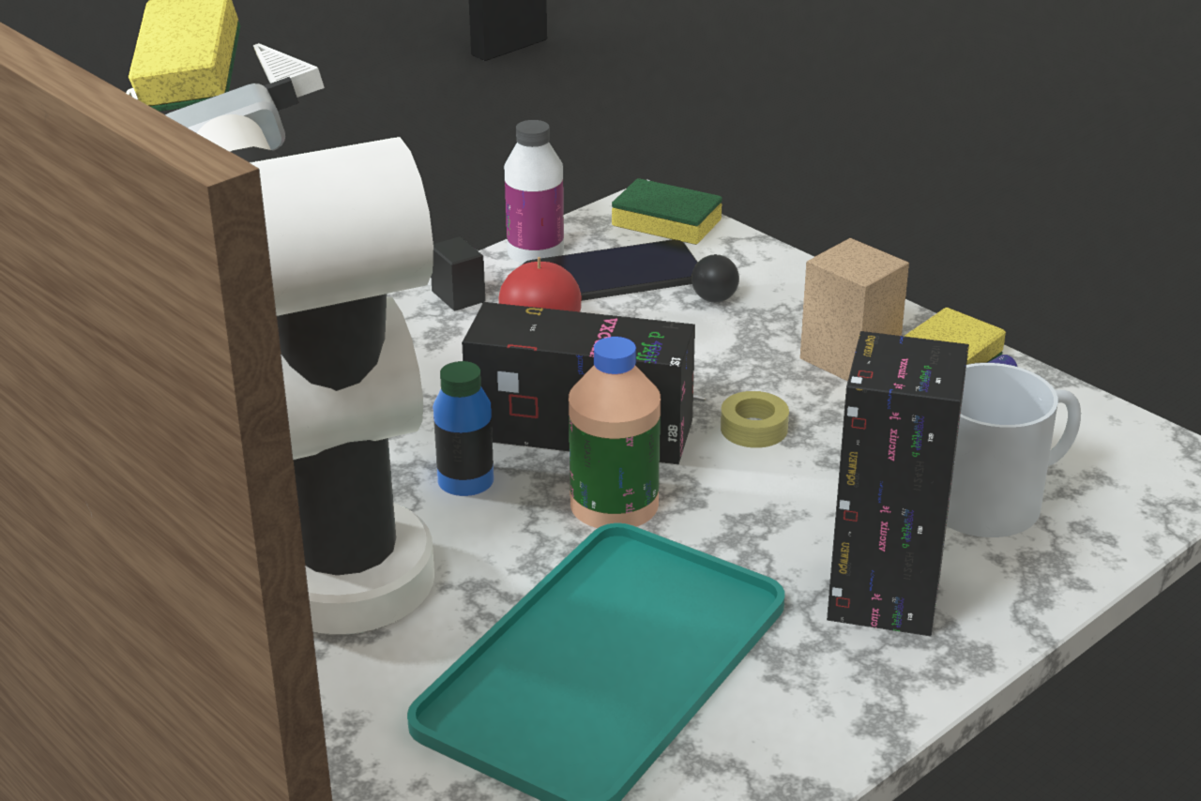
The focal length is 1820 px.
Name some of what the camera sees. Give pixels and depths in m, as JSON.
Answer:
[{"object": "block", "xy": [458, 274], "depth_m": 1.601}, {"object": "ball", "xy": [715, 278], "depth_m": 1.604}]

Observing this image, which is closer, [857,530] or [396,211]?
[396,211]

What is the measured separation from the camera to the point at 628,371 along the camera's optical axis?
1.302m

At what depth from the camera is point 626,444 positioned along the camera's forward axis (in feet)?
4.292

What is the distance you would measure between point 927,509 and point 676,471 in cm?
27.0

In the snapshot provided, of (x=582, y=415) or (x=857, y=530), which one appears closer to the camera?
(x=857, y=530)

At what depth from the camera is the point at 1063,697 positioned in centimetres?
245.0

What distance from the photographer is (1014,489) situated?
4.326 feet

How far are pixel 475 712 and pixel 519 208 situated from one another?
0.613 m

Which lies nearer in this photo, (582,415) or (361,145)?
(361,145)

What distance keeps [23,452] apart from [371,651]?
0.456 meters

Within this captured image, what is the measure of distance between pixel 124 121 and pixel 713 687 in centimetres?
67.8

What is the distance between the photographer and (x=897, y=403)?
1154 mm

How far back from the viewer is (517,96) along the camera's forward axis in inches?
162.74

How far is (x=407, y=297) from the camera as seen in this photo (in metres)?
1.641

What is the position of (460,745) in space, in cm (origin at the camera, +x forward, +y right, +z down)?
(114.4, -8.8, 21.6)

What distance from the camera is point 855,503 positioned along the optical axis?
47.34 inches

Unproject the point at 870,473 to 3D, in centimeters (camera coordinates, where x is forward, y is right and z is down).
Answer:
(118.7, 17.6, 4.7)
